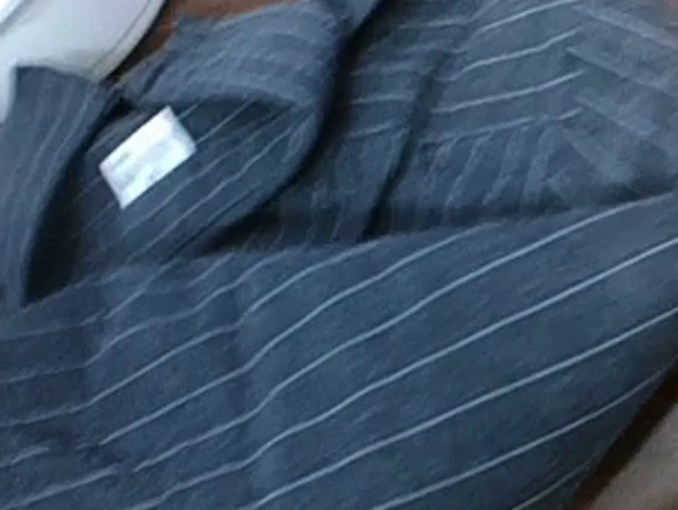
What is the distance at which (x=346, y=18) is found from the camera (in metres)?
0.242

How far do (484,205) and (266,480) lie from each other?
9.4cm

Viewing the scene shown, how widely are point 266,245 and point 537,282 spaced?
0.384 ft

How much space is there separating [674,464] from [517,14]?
0.135m

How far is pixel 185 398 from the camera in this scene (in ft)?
0.578

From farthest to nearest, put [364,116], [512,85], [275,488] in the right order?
1. [364,116]
2. [512,85]
3. [275,488]

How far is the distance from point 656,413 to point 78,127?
22.9 cm

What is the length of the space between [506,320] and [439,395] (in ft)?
0.063

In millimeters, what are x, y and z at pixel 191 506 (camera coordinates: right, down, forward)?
(-34, 56, 161)

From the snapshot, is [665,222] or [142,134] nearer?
[665,222]

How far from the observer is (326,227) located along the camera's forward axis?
0.228m

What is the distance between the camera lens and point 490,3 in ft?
0.723

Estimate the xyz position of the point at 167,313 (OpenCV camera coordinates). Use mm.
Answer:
(-44, 15, 191)

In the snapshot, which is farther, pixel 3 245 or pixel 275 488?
pixel 3 245

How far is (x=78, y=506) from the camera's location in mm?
171

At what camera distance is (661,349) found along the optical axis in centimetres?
13.1

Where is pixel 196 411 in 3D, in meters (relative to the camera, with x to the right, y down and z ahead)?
(-0.034, 0.036, 0.173)

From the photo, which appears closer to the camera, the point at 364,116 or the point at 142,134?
the point at 364,116

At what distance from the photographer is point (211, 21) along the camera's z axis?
11.71 inches

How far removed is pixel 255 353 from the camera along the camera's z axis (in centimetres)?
17.0

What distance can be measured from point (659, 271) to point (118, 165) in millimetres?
207

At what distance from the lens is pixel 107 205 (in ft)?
0.901

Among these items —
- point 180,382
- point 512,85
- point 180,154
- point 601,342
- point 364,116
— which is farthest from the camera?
point 180,154
